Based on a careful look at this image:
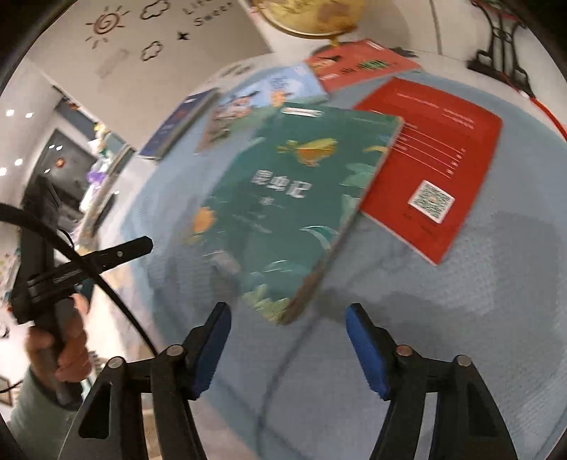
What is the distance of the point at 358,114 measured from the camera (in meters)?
0.191

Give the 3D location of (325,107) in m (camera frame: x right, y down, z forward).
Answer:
(0.047, -0.171, 0.217)

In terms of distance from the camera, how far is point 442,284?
12.0 cm

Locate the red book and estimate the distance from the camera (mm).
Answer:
[436, 158], 145 mm

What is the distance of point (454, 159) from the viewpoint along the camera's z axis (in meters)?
0.137

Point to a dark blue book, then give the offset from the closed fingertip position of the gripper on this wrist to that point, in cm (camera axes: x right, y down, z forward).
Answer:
(176,124), offset (-24.7, -32.1, 25.5)

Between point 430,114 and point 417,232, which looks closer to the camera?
point 417,232

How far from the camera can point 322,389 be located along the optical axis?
0.128 metres

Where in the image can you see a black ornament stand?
[504, 45]

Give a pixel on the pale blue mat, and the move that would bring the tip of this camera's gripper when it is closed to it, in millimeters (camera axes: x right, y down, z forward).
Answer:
[442, 318], offset (102, 8, -17)

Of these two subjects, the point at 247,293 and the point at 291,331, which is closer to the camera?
the point at 291,331

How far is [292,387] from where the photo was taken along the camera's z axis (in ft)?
0.446

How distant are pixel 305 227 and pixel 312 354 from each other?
0.095m

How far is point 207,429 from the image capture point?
14.5cm

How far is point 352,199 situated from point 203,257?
0.156m

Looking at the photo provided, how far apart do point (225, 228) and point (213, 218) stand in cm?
2.5

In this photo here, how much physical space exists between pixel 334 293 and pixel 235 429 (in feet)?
0.476

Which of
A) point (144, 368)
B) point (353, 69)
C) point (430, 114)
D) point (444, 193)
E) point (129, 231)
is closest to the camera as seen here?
point (144, 368)

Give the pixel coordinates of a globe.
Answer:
(311, 14)

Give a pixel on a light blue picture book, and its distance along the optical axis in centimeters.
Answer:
[263,99], 28.7 centimeters

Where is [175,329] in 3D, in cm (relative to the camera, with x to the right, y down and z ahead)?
(-11.7, 8.3, 20.1)

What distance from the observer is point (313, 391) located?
130 mm

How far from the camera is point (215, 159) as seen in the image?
279 millimetres
